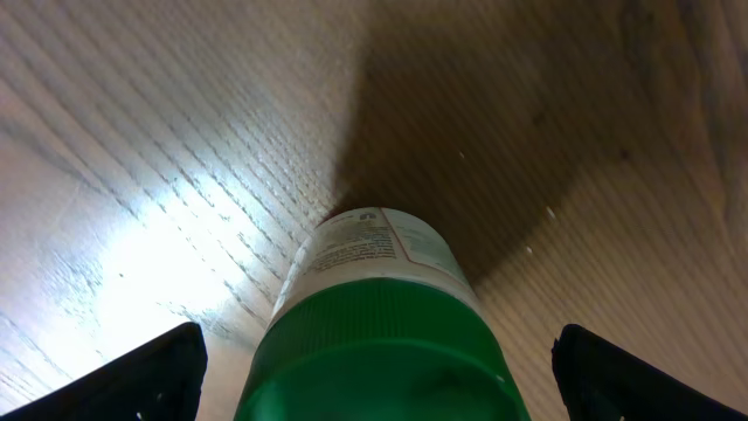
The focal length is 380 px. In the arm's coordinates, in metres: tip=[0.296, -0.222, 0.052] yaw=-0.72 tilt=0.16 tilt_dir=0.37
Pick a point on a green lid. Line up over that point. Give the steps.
Green lid: pixel (380, 351)
Going straight down, the gripper lands at: (372, 345)
Error right in the picture ~ 0.000 m
Error up in the picture ~ 0.014 m
Picture right, in the arm's axes = (cos(yaw), sin(yaw)) = (cos(-0.72), sin(-0.72)) = (0.752, -0.659)
Picture up, in the arm's axes = (-sin(yaw), cos(yaw)) = (0.659, 0.752)
Move = error right * picture right + error up * picture up = 0.000 * (0.752, -0.659) + 0.014 * (0.659, 0.752) = (0.009, 0.011) m
Target = tip + move = (0.296, -0.222) + (0.009, 0.011) = (0.305, -0.211) m
Distance to move = sqrt(0.009**2 + 0.011**2) = 0.014 m
Lined up already (within 0.02 m)? 0.014 < 0.02, so yes
